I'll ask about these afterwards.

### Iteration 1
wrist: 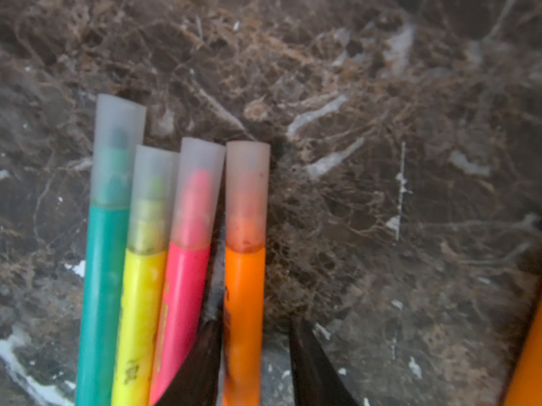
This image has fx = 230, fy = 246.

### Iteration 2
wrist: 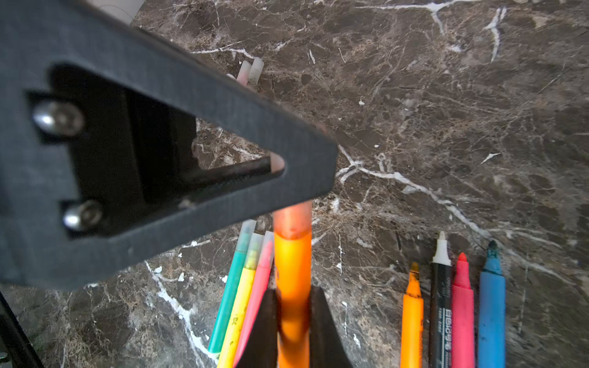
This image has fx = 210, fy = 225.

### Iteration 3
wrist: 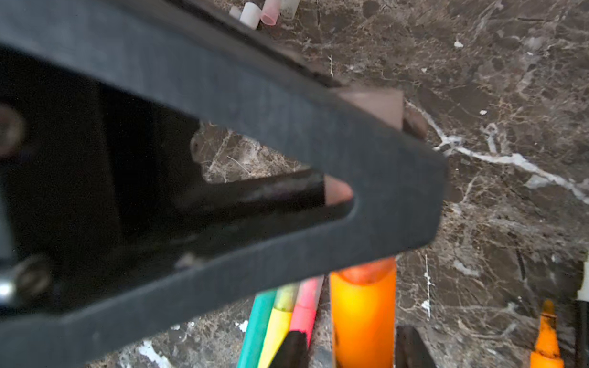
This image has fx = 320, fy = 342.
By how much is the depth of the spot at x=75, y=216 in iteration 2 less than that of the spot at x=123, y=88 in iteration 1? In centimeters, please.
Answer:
3.3
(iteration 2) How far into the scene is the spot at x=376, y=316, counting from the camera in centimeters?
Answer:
18.7
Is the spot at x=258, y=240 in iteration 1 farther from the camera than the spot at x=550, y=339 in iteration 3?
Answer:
no
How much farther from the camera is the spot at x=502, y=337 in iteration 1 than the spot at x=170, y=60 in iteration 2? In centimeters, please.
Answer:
5.5
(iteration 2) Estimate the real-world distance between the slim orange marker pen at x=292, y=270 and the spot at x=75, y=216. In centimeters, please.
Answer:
6.5
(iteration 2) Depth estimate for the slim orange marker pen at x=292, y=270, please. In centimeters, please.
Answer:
8.0
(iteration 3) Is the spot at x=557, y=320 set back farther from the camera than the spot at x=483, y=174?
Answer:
no
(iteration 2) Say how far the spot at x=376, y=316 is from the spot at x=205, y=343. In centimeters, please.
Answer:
18.2
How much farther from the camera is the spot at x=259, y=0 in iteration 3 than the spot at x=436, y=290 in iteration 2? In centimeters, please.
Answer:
15.9
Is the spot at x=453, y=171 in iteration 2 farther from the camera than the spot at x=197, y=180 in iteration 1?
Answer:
yes
